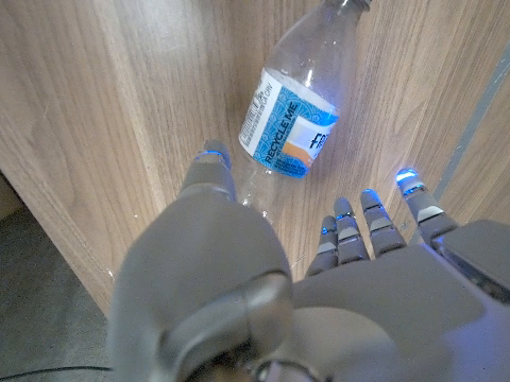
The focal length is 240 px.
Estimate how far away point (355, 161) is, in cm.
27.2
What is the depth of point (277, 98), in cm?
15.6
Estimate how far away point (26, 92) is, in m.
0.17
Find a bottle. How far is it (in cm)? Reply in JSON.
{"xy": [302, 94], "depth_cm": 15.3}
